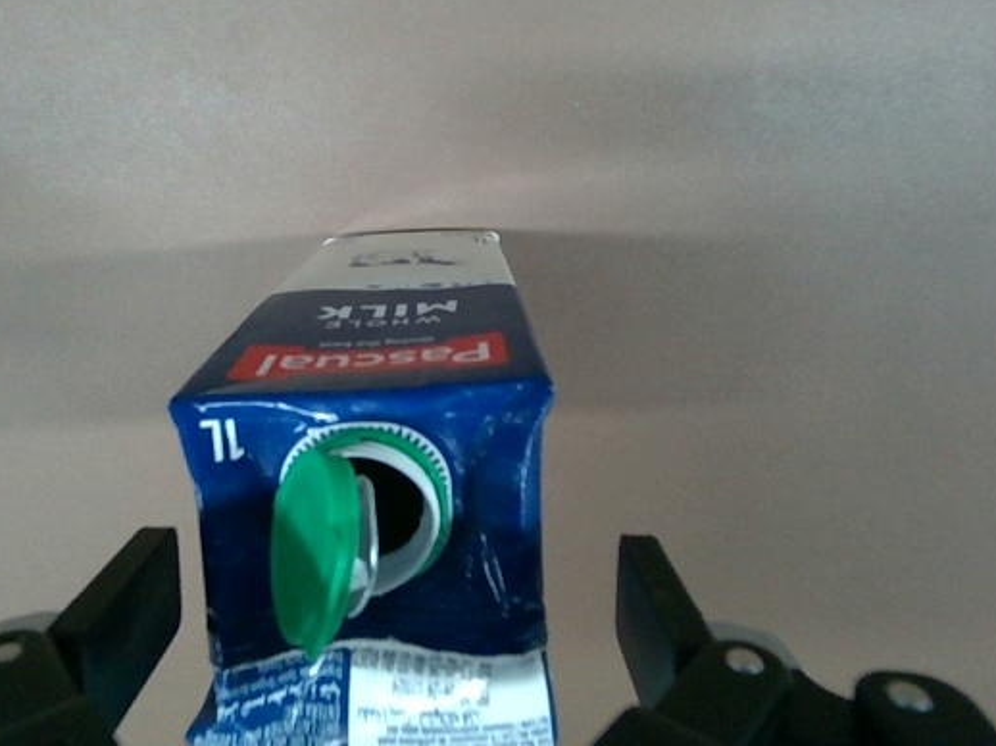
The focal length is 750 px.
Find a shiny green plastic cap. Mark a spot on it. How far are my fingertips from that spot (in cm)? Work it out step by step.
Where the fingertips would meet: pixel (399, 574), depth ≈ 16.4 cm
Shiny green plastic cap: pixel (314, 535), depth ≈ 11.9 cm
Ahead = object depth - fingertip depth = 11.9 - 16.4 = -4.5 cm
Right of the fingertips ≈ -1.1 cm
Down from the fingertips ≈ -2.3 cm
Straight-line distance = √(ahead² + right² + down²) = √((-4.5)² + (-1.1)² + (-2.3)²) = 5.2 cm
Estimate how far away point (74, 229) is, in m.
0.314
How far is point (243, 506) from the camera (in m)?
0.136
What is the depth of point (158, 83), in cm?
30.0
